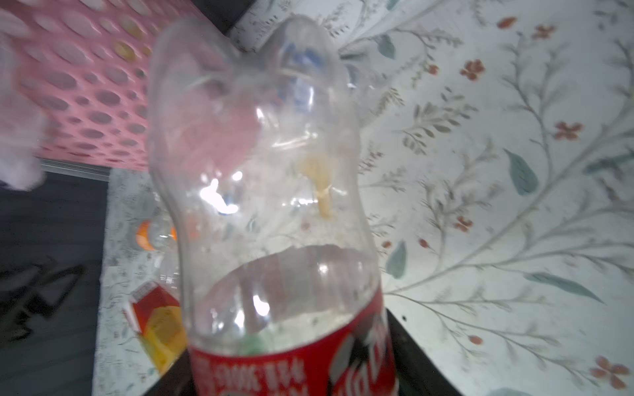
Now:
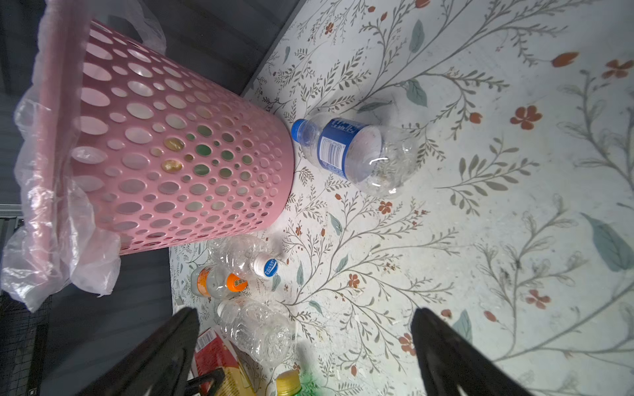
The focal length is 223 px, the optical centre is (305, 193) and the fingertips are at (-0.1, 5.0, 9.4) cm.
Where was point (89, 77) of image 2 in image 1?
out of view
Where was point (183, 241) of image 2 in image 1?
[125, 158]
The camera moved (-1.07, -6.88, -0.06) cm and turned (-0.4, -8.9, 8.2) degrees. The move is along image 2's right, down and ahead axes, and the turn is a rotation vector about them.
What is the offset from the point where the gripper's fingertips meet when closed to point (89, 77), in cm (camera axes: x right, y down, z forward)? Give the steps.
In image 1: out of view, so can't triangulate
Depth by eye: about 16.6 cm
Right of the camera: about -16.2 cm
Down from the camera: about -8.1 cm
From the fingertips = (right, down, depth) - fingertips = (-16.2, -8.1, 16.6) - (-0.1, 5.0, 9.4) = (-16.1, -13.1, 7.2) cm
Would closing now pinch that exact spot? no
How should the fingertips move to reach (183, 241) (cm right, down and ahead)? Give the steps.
In image 1: (125, 158)
Lens distortion: small, but non-square pixels can throw off triangulation
Depth by eye: about 27.7 cm
Right of the camera: about -15.2 cm
Down from the camera: about 5.5 cm
From the fingertips = (right, down, depth) - fingertips = (-15.2, 5.5, 27.7) - (-0.1, 5.0, 9.4) = (-15.1, 0.5, 18.3) cm
Would closing now pinch that exact spot? no
